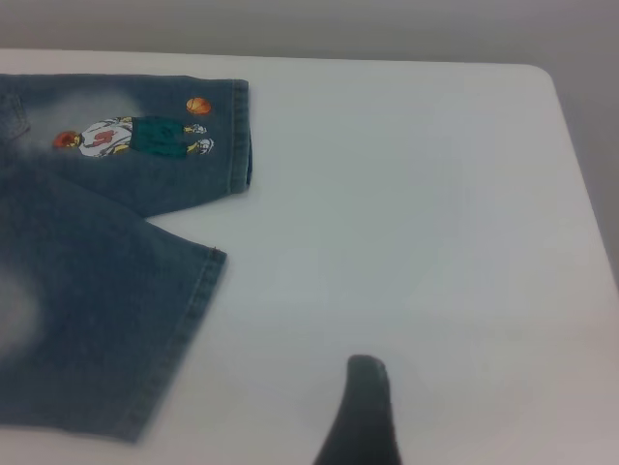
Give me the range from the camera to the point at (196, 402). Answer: Around 0.48 metres.
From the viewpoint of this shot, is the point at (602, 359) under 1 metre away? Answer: Yep.
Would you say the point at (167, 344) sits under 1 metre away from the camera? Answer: Yep.
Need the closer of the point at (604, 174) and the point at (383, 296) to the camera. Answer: The point at (383, 296).
